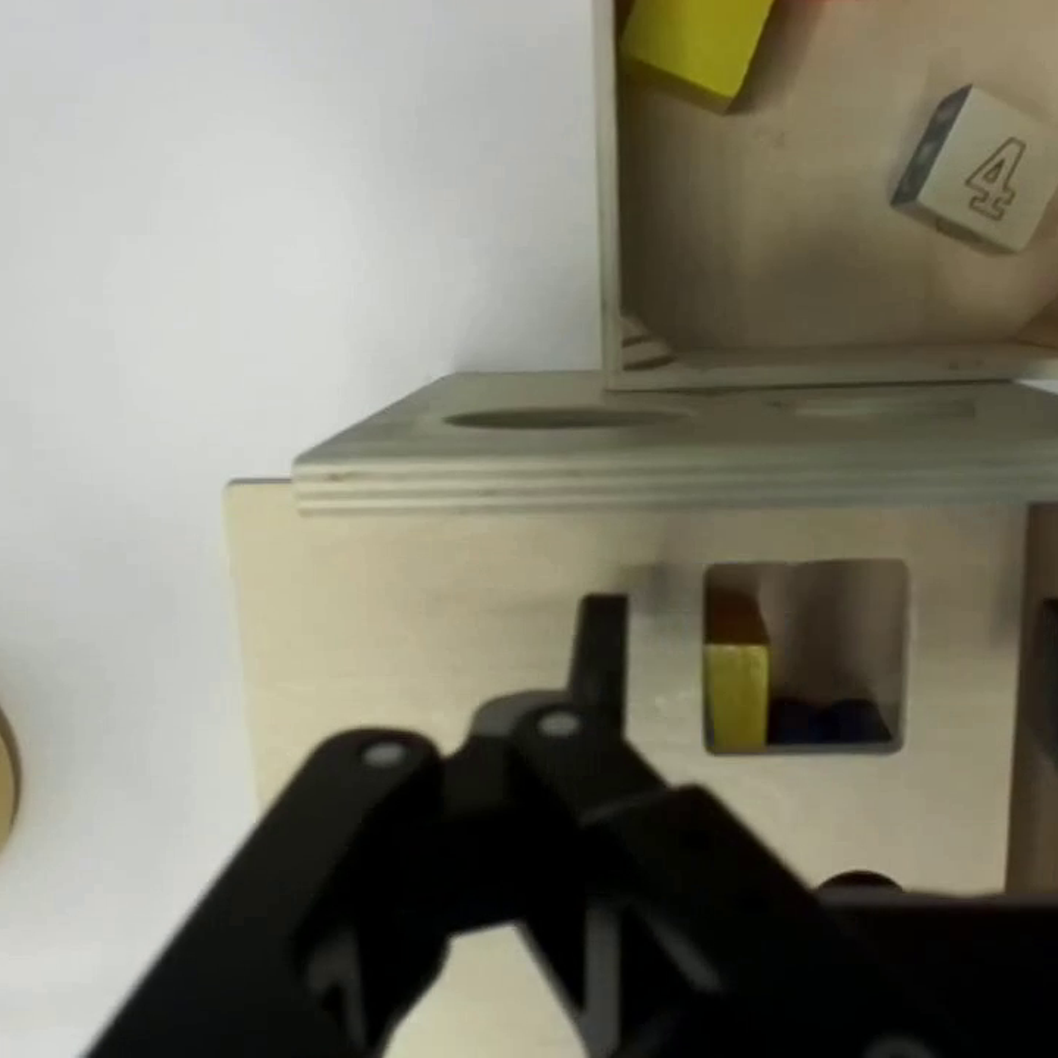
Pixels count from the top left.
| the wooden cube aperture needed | 1.4 inches |
